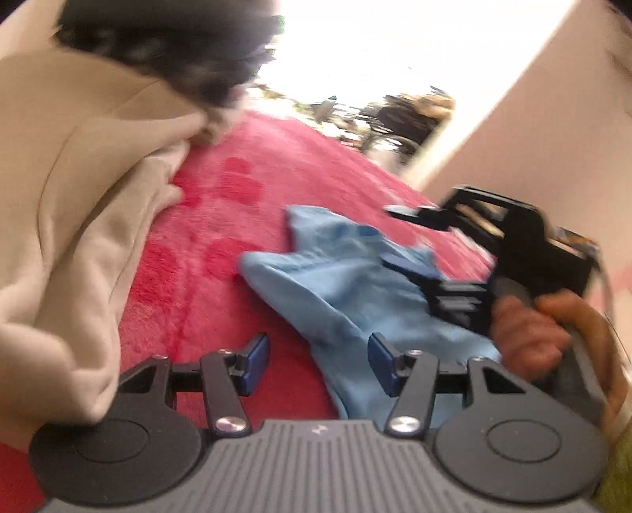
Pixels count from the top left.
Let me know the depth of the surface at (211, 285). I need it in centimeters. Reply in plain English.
It's about 16.9 centimetres away.
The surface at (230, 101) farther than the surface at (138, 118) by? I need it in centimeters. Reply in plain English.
Around 13.4 centimetres, I think.
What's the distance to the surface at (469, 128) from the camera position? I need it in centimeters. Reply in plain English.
The camera is 141.7 centimetres from the surface at (469, 128).
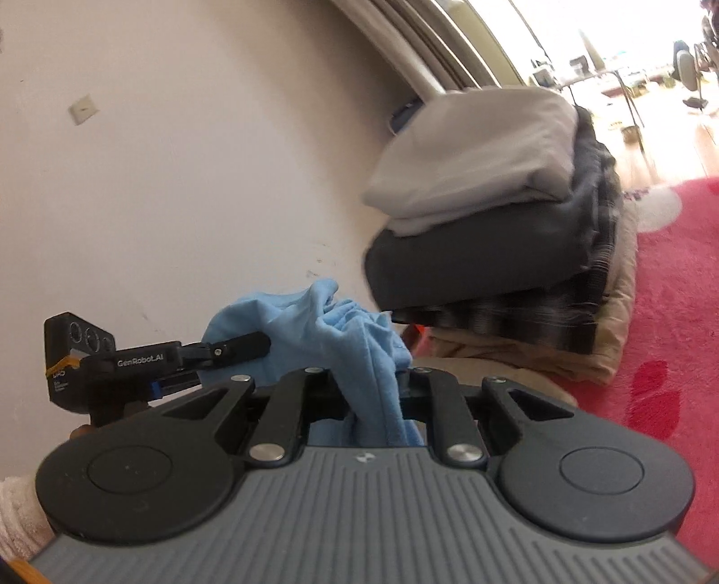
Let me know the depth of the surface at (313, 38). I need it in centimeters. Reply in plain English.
It's about 120.9 centimetres away.
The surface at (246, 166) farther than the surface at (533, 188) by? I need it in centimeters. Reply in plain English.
Around 79.0 centimetres, I think.
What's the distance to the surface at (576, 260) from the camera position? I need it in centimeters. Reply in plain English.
The camera is 22.0 centimetres from the surface at (576, 260).
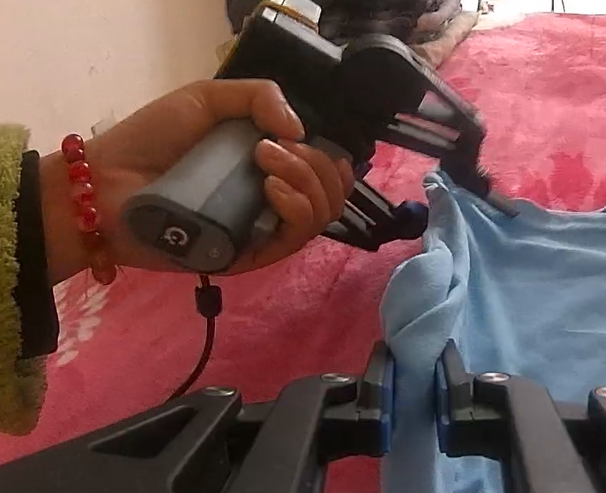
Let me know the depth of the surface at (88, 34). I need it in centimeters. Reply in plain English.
It's about 122.7 centimetres away.
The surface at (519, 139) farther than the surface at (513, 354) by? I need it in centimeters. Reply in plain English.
Around 18.6 centimetres, I think.
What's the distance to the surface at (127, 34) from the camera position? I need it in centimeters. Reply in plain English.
The camera is 133.6 centimetres from the surface at (127, 34).
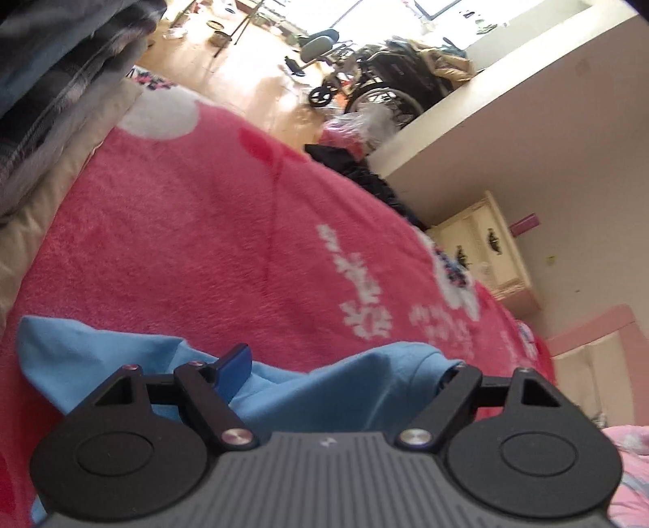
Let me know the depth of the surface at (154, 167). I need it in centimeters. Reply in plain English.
It's about 19.9 centimetres away.
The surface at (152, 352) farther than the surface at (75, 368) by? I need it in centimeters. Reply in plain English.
Around 3.9 centimetres, I think.
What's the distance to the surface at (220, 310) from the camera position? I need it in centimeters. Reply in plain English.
The camera is 19.9 centimetres from the surface at (220, 310).
